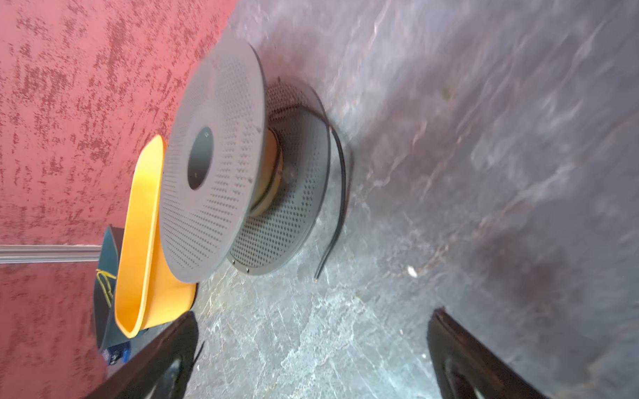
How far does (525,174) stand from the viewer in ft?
0.370

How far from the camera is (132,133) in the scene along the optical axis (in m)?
0.489

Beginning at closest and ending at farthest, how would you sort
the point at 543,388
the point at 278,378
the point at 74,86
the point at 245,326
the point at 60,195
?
the point at 543,388 → the point at 278,378 → the point at 245,326 → the point at 74,86 → the point at 60,195

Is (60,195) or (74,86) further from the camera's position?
(60,195)

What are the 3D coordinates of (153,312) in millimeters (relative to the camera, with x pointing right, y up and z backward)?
(-194, -124, -273)

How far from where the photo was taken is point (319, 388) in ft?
0.565

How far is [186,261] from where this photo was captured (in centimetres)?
19.2

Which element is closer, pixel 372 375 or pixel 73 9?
pixel 372 375

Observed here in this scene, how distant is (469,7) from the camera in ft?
0.447

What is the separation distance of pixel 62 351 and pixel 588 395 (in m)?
0.976

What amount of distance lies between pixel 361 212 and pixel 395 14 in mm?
135

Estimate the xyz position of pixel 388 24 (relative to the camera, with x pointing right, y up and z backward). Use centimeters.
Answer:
(5.0, 12.0, -17.1)

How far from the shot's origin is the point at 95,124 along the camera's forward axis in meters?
0.446

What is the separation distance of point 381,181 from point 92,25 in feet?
1.575

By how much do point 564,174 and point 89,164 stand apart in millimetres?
746

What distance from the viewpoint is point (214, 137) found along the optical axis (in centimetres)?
19.4

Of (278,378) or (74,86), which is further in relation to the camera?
(74,86)

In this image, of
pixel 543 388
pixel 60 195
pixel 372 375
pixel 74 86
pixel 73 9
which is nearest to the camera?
pixel 543 388

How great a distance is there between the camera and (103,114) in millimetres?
437

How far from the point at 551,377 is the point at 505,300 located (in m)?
0.028

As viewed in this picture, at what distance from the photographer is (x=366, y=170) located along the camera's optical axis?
0.169 m

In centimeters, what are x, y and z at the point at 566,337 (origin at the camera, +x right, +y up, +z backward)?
(9.7, -5.1, -9.9)

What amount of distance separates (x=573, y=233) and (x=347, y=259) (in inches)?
4.37
